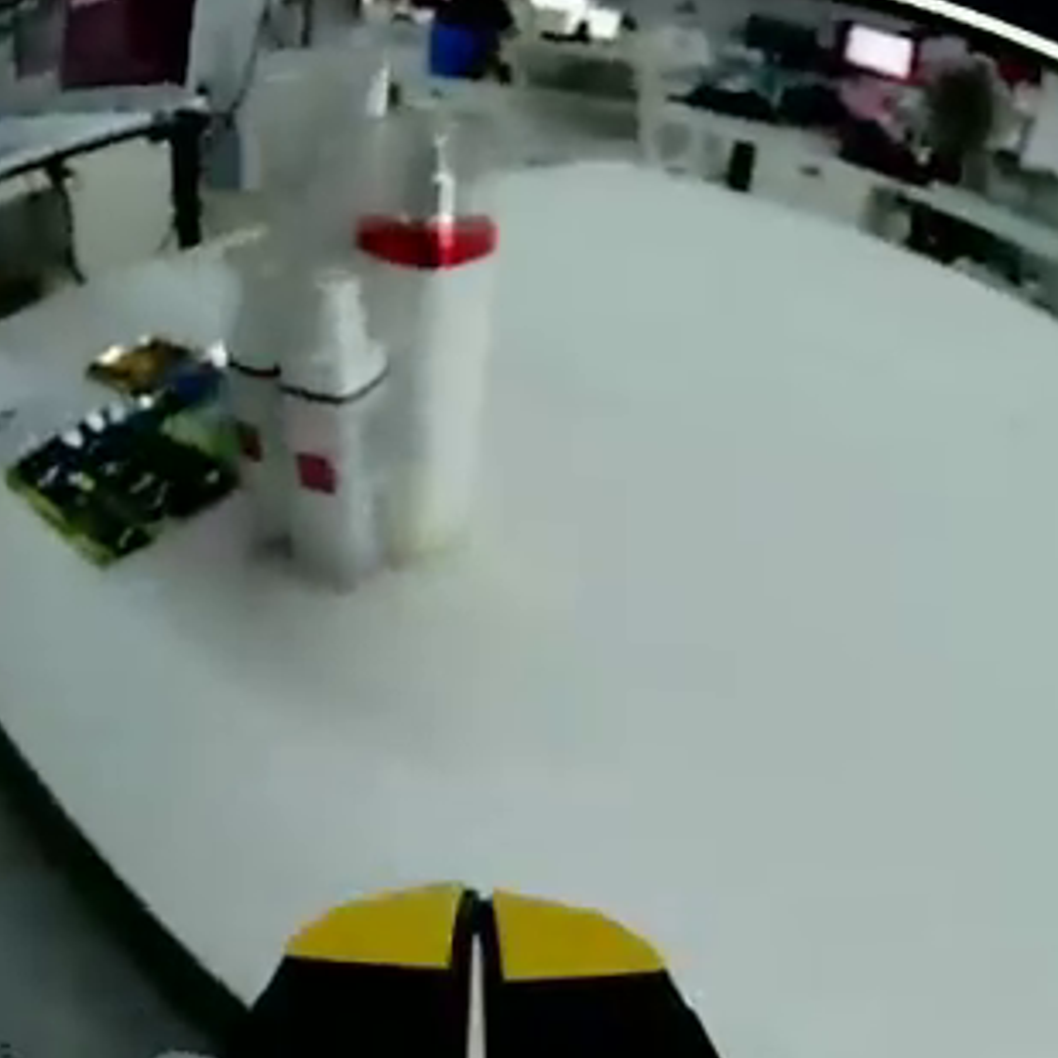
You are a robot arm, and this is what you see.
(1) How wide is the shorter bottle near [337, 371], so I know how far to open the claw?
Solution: Something like 2.9 cm.
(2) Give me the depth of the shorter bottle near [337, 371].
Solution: Looks like 21.8 cm.
